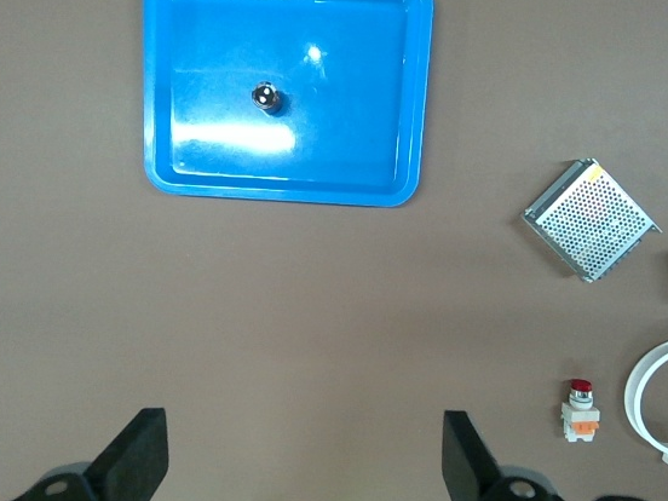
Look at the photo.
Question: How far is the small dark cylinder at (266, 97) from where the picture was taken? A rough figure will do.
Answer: 53 cm

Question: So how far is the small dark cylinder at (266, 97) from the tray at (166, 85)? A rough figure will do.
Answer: 14 cm

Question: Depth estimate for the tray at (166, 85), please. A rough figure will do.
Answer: 57 cm

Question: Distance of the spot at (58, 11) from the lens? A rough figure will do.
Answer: 57 cm

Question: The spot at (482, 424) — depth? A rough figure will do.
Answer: 64 cm

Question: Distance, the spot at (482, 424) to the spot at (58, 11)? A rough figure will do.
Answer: 76 cm

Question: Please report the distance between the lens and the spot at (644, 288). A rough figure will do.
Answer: 61 cm

